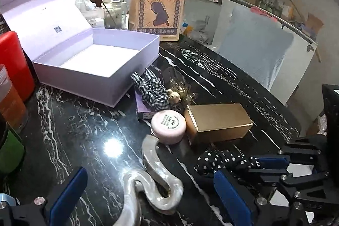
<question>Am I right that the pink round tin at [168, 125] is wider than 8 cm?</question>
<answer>Nope</answer>
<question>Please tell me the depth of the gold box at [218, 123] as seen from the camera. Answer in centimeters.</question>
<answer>Approximately 19.1 cm.</answer>
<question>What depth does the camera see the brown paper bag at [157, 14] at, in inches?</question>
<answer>Its depth is about 14.7 in.</answer>
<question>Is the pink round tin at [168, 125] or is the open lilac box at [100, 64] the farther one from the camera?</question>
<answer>The open lilac box lies farther out.</answer>
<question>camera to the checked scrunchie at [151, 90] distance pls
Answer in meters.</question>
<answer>Its depth is about 0.220 m.</answer>
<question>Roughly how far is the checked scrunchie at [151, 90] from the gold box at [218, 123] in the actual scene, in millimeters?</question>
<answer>Just about 106 mm.</answer>
